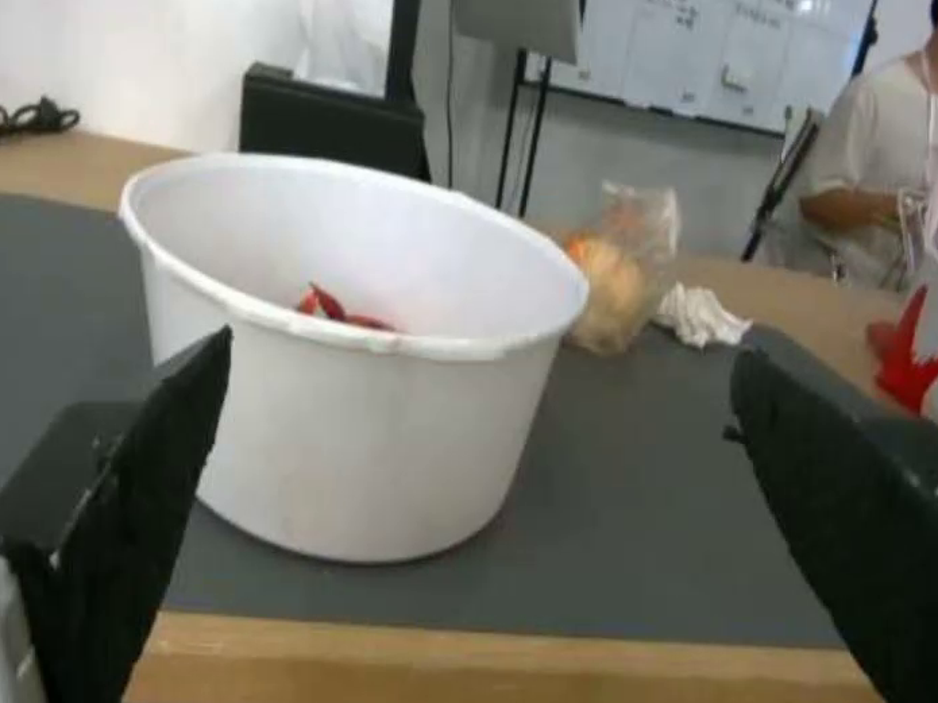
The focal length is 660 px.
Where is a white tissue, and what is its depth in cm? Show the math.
Position in the image: (693, 312)
Opposite edges: (683, 343), (716, 299)
Size in pixels = √((716 - 683)² + (343 - 299)²) = 55 px
Real size ≈ 4.8 cm
Depth = focal length · real size / size in pixels = 660 · 4.8 / 55 = 57.6 cm
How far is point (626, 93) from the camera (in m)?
2.89
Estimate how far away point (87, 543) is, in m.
0.08
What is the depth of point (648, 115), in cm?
315.2
